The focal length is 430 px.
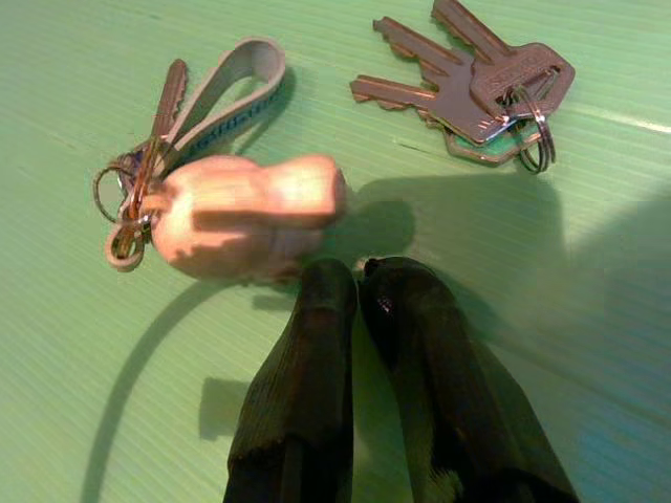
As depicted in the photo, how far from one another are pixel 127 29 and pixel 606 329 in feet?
0.578

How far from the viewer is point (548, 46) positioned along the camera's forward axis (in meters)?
0.104

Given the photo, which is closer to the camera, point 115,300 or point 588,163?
point 588,163

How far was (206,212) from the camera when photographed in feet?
0.295

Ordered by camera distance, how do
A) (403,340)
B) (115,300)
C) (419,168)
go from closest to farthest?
(403,340) < (419,168) < (115,300)

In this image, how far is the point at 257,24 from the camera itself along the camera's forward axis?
13.3 cm

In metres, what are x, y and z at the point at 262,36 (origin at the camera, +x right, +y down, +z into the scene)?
(-0.024, -0.067, 0.132)

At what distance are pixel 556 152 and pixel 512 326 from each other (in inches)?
1.67

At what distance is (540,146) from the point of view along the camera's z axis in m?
0.099

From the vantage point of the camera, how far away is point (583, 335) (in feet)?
0.307

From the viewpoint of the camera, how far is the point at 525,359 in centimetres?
9.6

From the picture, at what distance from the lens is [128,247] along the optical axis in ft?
0.303

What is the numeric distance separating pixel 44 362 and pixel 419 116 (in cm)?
14.3

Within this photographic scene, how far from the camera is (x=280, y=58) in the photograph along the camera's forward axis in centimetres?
11.9

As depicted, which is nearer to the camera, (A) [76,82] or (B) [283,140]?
(B) [283,140]

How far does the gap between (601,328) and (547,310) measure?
0.011 metres

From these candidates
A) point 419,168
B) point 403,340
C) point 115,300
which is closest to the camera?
point 403,340

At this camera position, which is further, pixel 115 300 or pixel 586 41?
pixel 115 300

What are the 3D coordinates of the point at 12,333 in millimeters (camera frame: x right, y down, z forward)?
(-115, 28, 150)

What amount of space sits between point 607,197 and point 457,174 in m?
0.034

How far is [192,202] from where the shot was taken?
0.279 ft

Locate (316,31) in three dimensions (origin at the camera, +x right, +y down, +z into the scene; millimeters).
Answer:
(-7, -66, 127)

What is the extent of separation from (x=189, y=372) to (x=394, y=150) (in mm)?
85
